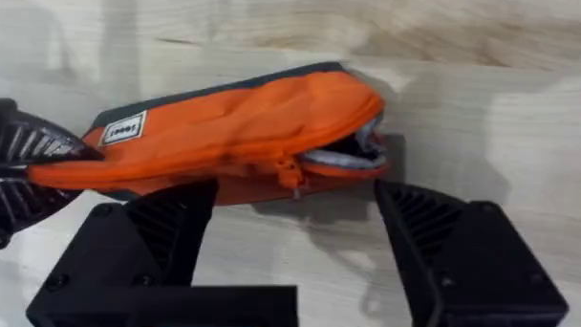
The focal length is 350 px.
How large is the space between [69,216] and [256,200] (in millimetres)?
208

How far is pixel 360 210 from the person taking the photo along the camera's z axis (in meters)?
0.263

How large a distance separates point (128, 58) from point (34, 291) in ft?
0.870

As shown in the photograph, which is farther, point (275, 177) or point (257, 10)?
point (257, 10)

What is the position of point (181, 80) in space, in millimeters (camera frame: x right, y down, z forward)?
(-87, -66, 277)

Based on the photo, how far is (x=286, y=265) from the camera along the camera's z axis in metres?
0.288

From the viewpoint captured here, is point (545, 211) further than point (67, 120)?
No

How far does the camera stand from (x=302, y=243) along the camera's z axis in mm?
280

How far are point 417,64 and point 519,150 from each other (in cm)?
8.8

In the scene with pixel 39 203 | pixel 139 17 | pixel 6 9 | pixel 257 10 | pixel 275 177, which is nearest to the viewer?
pixel 275 177

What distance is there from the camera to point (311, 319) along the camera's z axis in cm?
29.2

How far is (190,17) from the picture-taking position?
10.41 inches

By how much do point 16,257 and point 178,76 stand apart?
0.872ft

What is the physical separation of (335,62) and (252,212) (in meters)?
0.134

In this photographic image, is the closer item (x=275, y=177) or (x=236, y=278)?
(x=275, y=177)

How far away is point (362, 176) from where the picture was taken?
0.205 metres

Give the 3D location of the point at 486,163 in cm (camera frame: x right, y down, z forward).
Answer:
(13.3, 0.0, 23.5)

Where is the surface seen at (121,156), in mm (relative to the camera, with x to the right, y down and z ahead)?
(-108, -5, 225)

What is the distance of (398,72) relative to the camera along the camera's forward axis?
0.777 feet

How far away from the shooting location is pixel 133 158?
0.215 metres

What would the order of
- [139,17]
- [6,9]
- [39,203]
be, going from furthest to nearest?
[6,9] → [139,17] → [39,203]

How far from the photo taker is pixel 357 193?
261 mm

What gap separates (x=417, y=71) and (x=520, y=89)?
6.5cm
